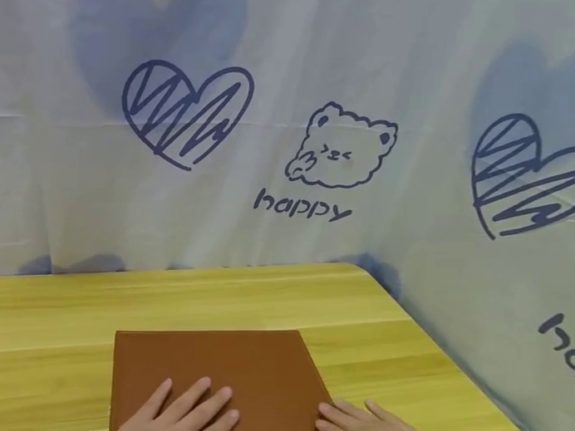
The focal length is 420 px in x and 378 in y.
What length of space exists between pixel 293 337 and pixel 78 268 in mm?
395

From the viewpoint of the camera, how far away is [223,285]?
69.7cm

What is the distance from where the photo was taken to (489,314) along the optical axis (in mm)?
653

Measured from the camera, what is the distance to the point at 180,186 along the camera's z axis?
644mm

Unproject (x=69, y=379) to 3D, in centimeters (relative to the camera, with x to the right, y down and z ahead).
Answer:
(-25.7, 21.7, 44.5)

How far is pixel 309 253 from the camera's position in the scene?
0.858m

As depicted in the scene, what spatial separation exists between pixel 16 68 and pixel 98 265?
35.7 cm

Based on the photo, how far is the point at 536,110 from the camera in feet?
1.960

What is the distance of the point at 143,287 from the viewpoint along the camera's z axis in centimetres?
64.0

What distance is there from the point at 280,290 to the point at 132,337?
31.8 centimetres

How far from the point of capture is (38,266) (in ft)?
2.051

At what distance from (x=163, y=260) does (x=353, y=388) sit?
1.250 feet

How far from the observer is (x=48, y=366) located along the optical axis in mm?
455

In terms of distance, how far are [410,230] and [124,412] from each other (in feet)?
1.911

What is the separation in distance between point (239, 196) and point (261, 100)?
0.169m

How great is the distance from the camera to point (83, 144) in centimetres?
54.4

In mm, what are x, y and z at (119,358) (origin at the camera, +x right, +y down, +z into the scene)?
(-180, 173, 419)

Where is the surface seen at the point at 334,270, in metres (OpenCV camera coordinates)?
(0.090, 0.122, 0.854)
